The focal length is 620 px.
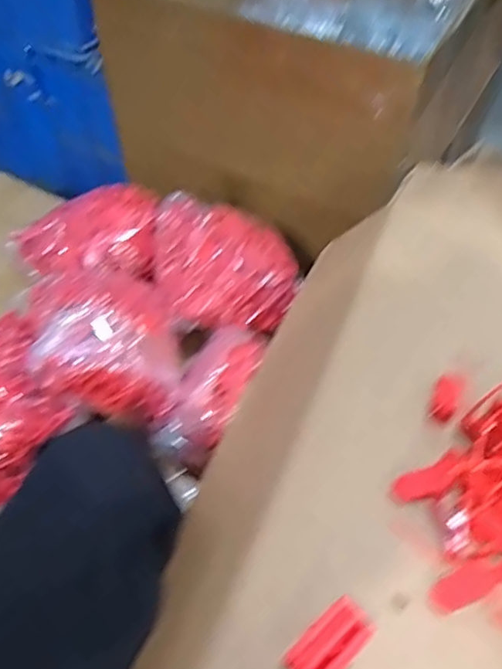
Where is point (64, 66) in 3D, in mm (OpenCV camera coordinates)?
(-336, -482, 1071)

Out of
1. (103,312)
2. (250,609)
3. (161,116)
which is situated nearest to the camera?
(250,609)

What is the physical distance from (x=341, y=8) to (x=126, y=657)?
126.0cm

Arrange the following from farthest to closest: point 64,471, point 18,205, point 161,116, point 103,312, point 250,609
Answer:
1. point 161,116
2. point 18,205
3. point 103,312
4. point 64,471
5. point 250,609

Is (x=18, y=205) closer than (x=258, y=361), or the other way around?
(x=258, y=361)

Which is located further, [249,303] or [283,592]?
[249,303]

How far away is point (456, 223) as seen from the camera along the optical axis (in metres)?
0.69

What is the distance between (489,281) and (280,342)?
0.752 ft

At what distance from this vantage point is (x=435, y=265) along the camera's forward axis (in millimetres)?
649

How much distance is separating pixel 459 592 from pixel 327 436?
152 mm

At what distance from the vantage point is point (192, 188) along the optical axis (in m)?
1.29

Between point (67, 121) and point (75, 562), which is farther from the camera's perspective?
point (67, 121)

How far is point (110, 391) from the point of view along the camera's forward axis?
67.6cm

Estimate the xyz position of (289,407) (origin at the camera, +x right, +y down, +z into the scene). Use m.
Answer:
(0.036, 0.070, 0.608)

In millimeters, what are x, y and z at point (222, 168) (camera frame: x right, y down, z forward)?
(-59, -339, 1237)

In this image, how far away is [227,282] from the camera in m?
0.79

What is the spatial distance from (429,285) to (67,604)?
1.452 ft

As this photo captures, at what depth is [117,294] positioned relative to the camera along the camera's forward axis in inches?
29.24

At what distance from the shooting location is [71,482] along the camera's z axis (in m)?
0.53

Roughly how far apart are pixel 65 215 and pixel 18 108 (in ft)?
1.88

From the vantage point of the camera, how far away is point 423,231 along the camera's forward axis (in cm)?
67.6

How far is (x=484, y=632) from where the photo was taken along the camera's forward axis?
18.76 inches

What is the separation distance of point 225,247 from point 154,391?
211 mm
